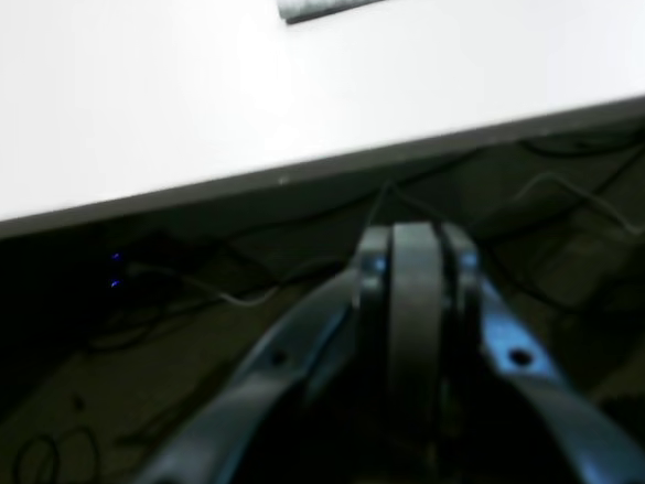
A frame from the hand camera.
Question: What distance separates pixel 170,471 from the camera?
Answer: The depth is 6.9 cm.

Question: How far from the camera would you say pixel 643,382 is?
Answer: 65.1 cm from the camera.

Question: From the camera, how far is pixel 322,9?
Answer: Looks like 26.0 cm.

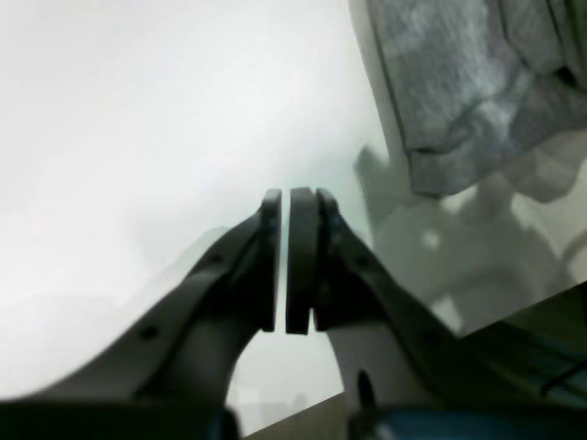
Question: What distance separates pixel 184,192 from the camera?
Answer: The depth is 14.8 cm.

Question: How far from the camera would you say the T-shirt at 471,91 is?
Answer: 16.3 cm from the camera.

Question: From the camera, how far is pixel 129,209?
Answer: Looks like 14.3 cm.

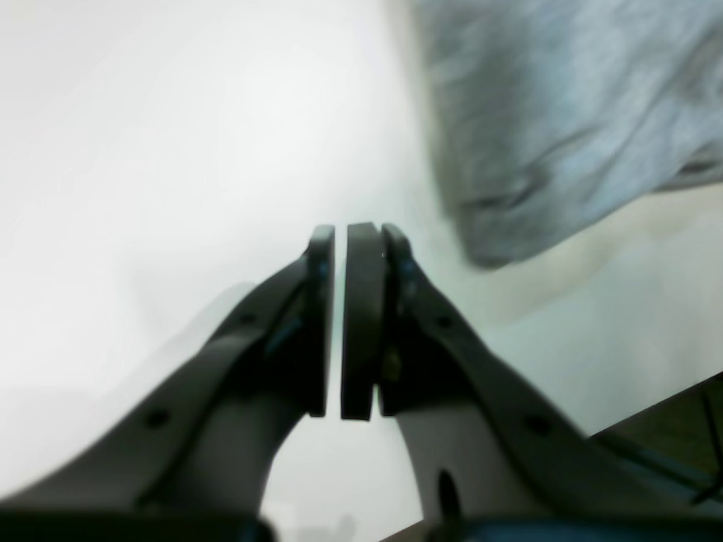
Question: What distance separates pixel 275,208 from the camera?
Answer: The depth is 15.5 cm.

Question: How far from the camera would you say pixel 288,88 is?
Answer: 15.3 cm from the camera.

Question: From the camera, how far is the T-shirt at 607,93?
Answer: Looks like 18.6 cm.

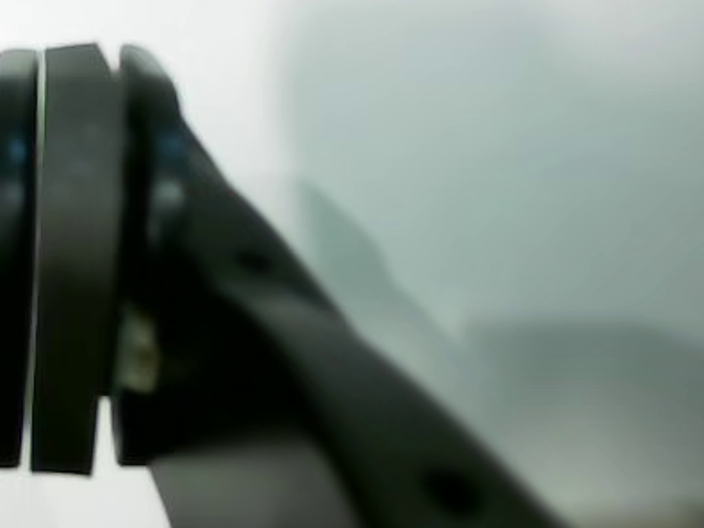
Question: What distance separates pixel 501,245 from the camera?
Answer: The depth is 18.7 cm.

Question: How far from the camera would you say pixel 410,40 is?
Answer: 17.9 cm from the camera.

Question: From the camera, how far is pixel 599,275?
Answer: Looks like 19.2 cm.

